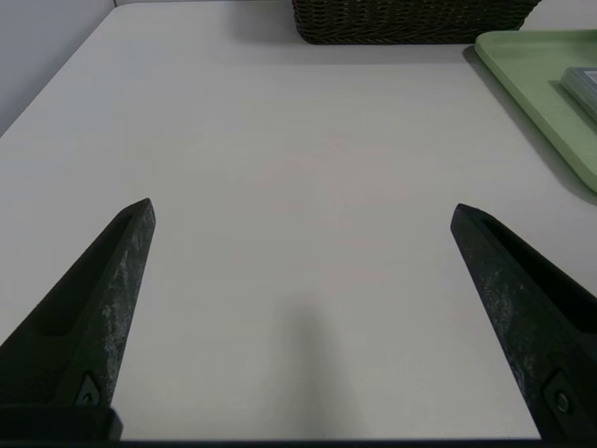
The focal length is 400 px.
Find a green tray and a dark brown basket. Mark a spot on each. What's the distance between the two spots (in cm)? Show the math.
Green tray: pixel (527, 56), depth ≈ 40.0 cm
Dark brown basket: pixel (333, 20), depth ≈ 41.2 cm
Difference in the image plane ≈ 19.8 cm
Depth difference = 41.2 - 40.0 = 1.2 cm
Straight-line distance = √(difference in the image plane² + depth difference²) = √(19.8² + 1.2²) = 19.8 cm
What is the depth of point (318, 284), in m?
0.214
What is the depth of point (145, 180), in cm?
28.0
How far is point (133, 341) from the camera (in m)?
0.192
